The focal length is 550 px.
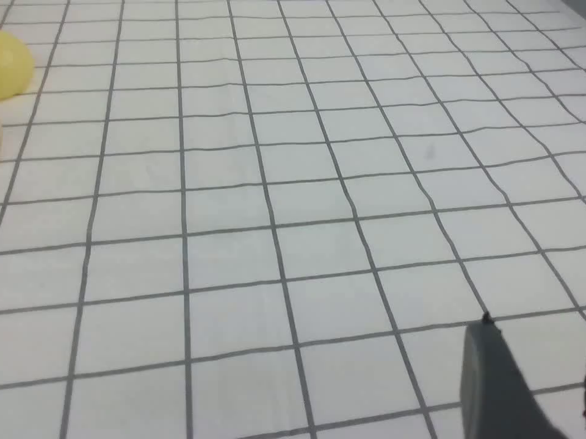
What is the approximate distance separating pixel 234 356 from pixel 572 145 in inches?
11.03

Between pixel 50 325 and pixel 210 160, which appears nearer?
pixel 50 325

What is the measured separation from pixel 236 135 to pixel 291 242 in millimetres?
111

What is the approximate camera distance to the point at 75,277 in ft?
0.934

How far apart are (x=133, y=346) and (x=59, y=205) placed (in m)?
0.112

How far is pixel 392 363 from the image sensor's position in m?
0.251

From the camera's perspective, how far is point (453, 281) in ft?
0.941

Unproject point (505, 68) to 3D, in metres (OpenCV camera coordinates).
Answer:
(0.180, -0.128, 0.464)

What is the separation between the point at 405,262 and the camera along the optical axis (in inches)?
11.65

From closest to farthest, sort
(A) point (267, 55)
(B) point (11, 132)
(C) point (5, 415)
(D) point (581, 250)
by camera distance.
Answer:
(C) point (5, 415) < (D) point (581, 250) < (B) point (11, 132) < (A) point (267, 55)

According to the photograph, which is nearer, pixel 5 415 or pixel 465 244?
pixel 5 415

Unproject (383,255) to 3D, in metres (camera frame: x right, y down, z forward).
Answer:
(0.050, 0.020, 0.300)

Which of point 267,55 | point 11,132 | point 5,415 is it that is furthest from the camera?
point 267,55

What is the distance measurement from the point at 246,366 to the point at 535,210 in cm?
19.9

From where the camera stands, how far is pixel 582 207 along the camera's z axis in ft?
1.087

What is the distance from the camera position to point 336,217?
0.322 meters

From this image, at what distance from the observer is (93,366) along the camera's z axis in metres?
0.248

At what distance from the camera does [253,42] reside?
48.5cm

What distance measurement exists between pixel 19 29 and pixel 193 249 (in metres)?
0.310

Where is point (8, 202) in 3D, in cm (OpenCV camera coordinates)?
(-16.0, -0.9, 32.5)

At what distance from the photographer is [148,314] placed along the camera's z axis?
269 mm

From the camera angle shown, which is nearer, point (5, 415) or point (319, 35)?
point (5, 415)

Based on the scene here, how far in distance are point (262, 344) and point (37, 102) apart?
0.858 feet
